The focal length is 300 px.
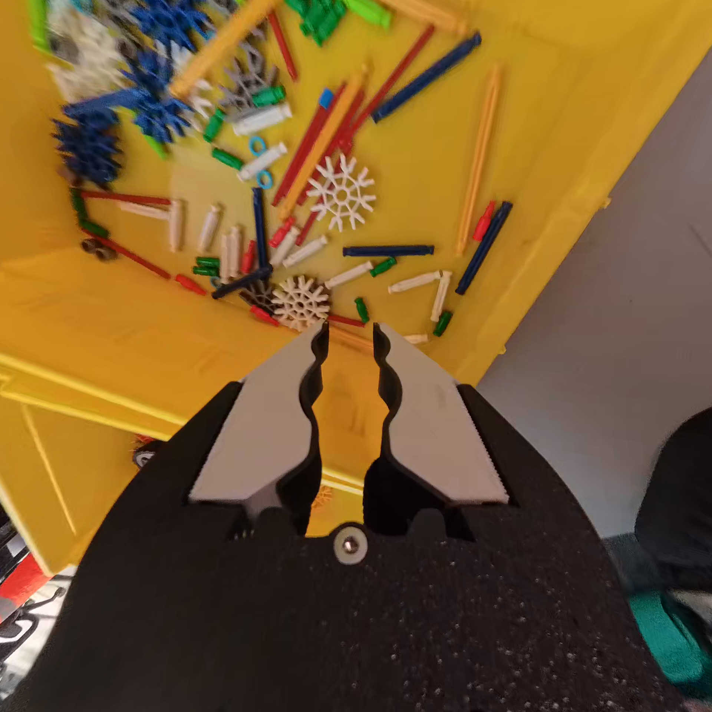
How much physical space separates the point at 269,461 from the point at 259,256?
15.4 cm

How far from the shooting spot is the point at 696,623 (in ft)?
4.041

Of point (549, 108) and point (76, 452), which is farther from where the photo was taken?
point (76, 452)

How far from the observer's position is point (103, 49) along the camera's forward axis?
152mm

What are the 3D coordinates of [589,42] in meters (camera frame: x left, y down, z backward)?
(-0.100, -0.135, -0.128)

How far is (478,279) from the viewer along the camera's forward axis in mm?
178

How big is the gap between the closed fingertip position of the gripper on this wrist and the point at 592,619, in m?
0.125

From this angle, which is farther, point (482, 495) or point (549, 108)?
point (549, 108)

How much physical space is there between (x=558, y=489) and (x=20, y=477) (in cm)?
30.6

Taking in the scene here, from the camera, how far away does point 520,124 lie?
149 millimetres

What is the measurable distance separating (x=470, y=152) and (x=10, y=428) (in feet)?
1.033

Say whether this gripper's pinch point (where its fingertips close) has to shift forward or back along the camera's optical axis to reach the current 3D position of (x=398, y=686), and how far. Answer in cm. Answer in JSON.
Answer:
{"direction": "back", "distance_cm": 11.4}

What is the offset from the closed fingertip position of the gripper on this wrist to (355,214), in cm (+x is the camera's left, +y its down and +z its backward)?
(0.0, -6.6, -1.8)

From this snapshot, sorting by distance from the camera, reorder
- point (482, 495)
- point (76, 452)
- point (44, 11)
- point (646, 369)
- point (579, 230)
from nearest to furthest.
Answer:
point (482, 495) → point (579, 230) → point (44, 11) → point (646, 369) → point (76, 452)

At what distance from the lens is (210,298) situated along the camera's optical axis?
8.48 inches

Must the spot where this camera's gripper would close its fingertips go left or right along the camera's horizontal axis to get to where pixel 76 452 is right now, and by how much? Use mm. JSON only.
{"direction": "left", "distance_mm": 220}

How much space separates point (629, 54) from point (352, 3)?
0.115 metres

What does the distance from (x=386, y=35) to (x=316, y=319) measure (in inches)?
5.77

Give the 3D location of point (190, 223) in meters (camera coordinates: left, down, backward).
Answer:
(0.106, -0.085, -0.192)

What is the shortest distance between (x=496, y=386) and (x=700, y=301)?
0.403ft

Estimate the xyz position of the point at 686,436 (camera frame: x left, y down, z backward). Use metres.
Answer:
(-0.240, 0.058, -0.217)

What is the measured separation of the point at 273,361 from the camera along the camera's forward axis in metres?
0.105

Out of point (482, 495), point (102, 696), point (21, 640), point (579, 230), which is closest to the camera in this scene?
point (102, 696)

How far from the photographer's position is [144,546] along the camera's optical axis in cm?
5.5

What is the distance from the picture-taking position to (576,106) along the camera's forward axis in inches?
5.28

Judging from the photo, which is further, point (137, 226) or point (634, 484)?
point (634, 484)

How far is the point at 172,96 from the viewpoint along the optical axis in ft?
0.504
